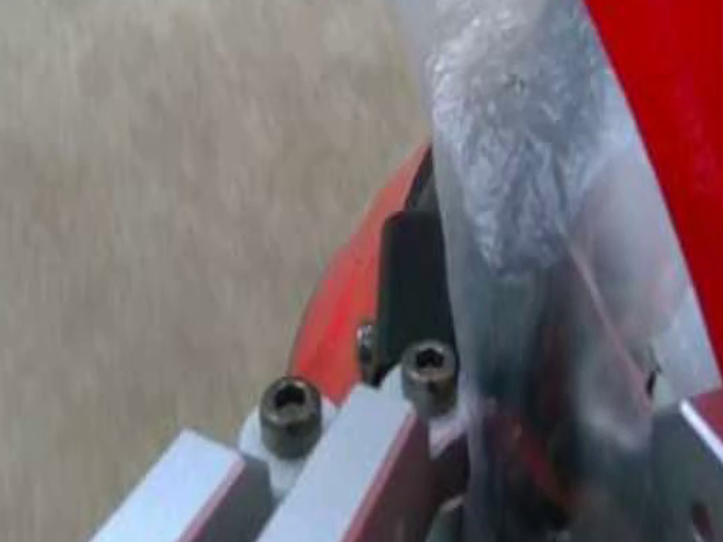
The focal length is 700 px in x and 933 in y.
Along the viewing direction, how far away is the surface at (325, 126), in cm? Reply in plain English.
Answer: Measured from the camera, the surface at (325, 126) is 53.5 centimeters away.
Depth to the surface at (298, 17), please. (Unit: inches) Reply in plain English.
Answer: Relative to the camera, the surface at (298, 17) sits at a depth of 22.5 inches.
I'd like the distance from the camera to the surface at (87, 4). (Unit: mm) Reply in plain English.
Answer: The surface at (87, 4) lies at roughly 521 millimeters from the camera.
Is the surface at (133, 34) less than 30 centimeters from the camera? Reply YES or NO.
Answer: NO
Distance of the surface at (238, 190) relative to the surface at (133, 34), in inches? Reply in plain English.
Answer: The straight-line distance between the surface at (133, 34) and the surface at (238, 190) is 4.9 inches.
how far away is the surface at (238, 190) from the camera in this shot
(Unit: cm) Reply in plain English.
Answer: The surface at (238, 190) appears at a camera distance of 49.4 centimeters.
